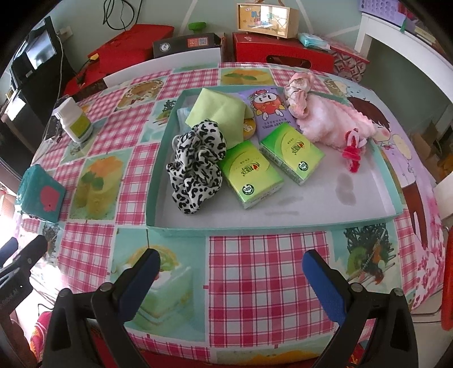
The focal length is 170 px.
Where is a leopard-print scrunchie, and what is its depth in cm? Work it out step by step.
Location: (195, 174)
Endpoints: (189, 213), (200, 122)
Size in the image = √((200 − 189)² + (213 − 122)²) = 92 px
Real size ≈ 9.2 cm
Depth = focal length × real size ÷ size in the image = 170 × 9.2 ÷ 92 = 17.0 cm
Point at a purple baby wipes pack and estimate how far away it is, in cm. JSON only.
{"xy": [268, 106], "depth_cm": 21.1}
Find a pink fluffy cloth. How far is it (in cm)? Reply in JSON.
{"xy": [324, 120], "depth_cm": 18.1}
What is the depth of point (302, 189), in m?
0.186
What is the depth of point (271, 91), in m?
0.212
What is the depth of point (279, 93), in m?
0.212
